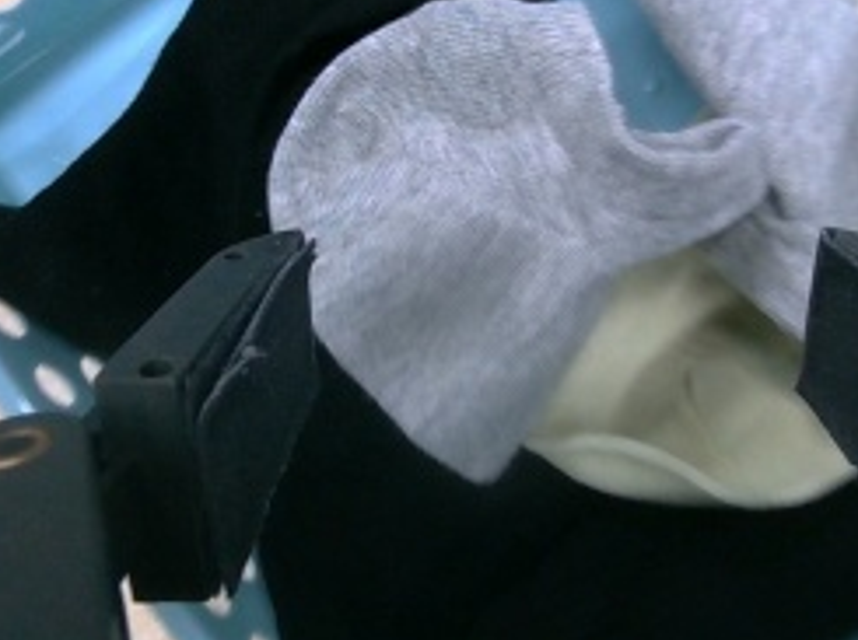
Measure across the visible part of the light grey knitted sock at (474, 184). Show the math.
Real size ≈ 6.5 cm
Edges: (340, 57), (599, 302)
Size in pixels = √((599 - 340)² + (302 - 57)²) = 357 px
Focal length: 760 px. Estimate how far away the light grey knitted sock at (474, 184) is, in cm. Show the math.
Distance from the camera = focal length × real size / size in pixels = 760 × 6.5 / 357 = 13.8 cm
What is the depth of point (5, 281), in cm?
12.9
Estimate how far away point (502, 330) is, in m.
0.137
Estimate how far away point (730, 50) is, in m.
0.142
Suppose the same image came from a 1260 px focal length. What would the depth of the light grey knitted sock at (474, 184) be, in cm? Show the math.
Distance from the camera = focal length × real size / size in pixels = 1260 × 6.5 / 357 = 22.9 cm
